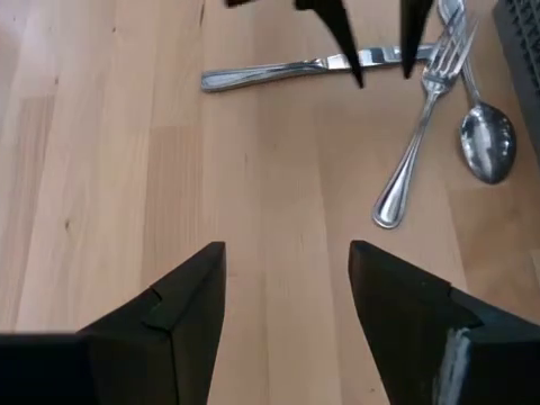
Question: Is the knife at pixel 218,80 the wrong answer to 'which is more to the left in this image, the knife at pixel 218,80 or the spoon at pixel 486,127?'
Answer: No

Question: Numbering the items starting from the image's right edge, which gets number 1, the knife at pixel 218,80 or the spoon at pixel 486,127?
Answer: The spoon

Question: If this image were projected onto a see-through screen, is the fork at pixel 451,48 on the left or right for viewers behind the screen?
Answer: Left

